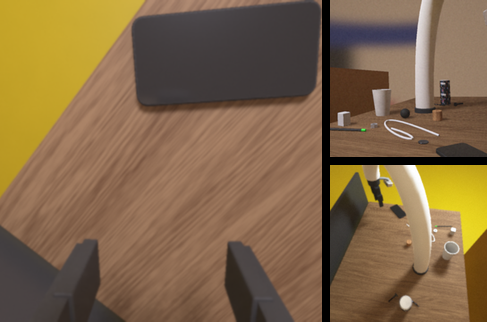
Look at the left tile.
In camera coordinates, the phone seen at (227, 54) has a depth of 0.19 metres.
Straight-line distance, the point at (310, 182) to the phone seen at (227, 54): 0.13 metres.
The point at (16, 72) lies at roughly 1.05 metres from the camera.
